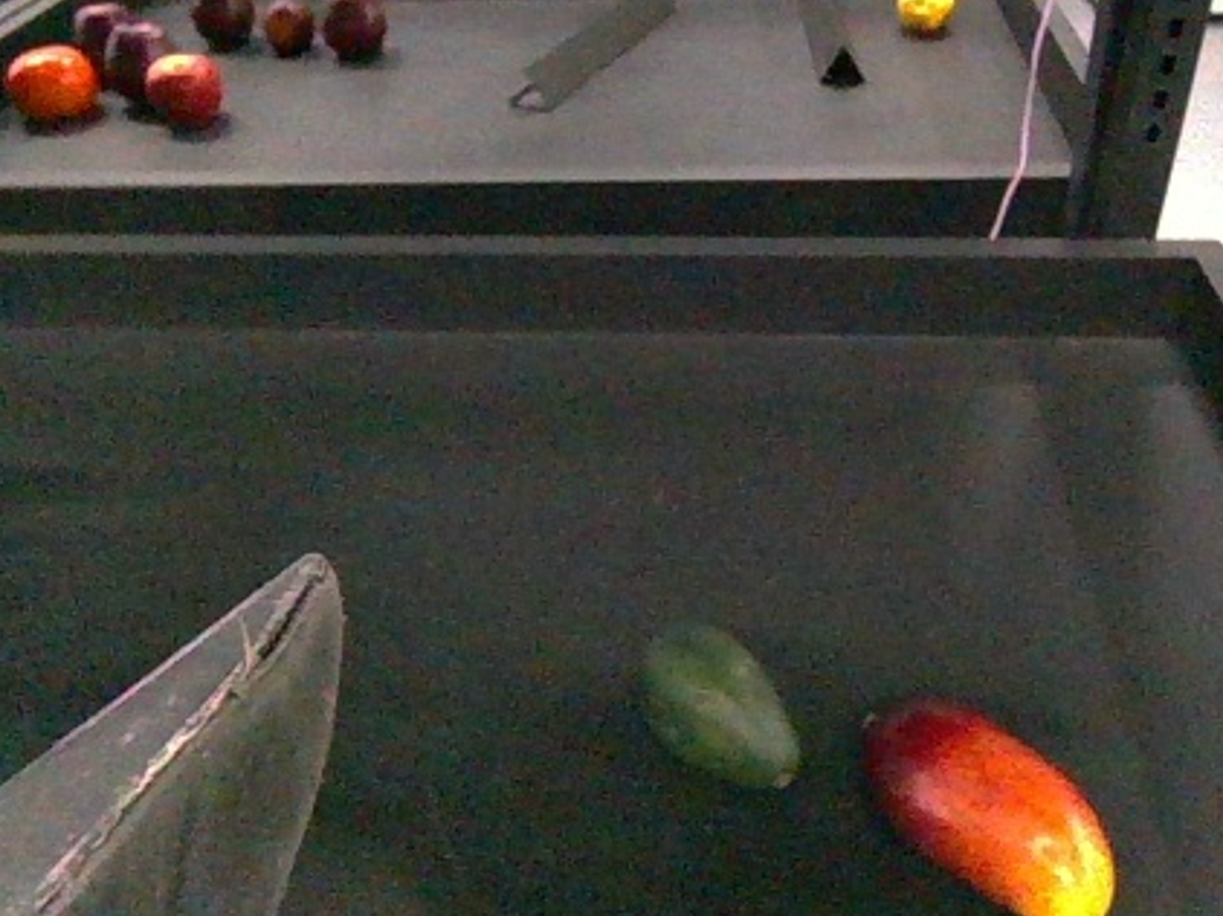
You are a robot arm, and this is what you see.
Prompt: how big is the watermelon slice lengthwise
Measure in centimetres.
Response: not in the image

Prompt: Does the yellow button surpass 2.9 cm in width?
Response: not in frame

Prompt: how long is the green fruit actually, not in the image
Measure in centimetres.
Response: about 9.0 cm

